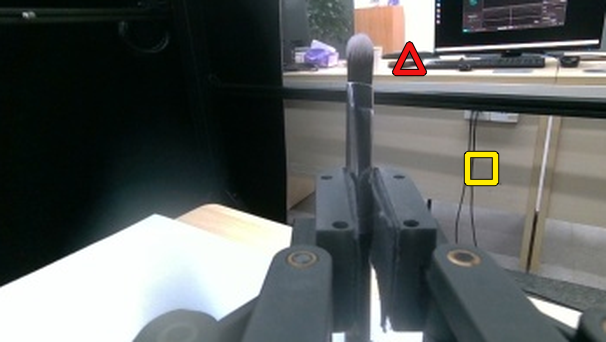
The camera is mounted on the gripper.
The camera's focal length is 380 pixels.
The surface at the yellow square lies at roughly 1357 mm from the camera.
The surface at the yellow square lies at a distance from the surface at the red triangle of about 725 mm.
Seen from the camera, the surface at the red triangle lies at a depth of 1822 mm.
